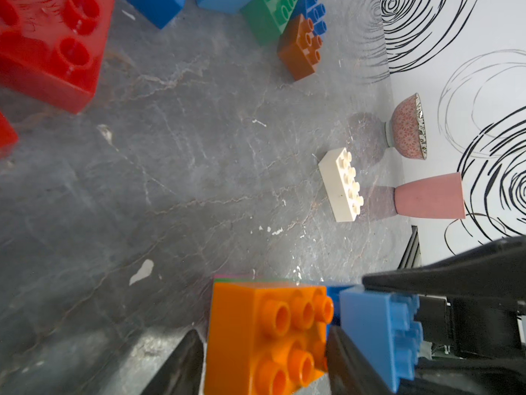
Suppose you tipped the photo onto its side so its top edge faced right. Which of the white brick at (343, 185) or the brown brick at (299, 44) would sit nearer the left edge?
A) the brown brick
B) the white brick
B)
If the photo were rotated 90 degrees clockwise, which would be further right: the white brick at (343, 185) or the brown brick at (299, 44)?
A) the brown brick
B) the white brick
A)
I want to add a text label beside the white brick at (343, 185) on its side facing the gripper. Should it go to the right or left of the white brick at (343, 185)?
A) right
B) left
B)
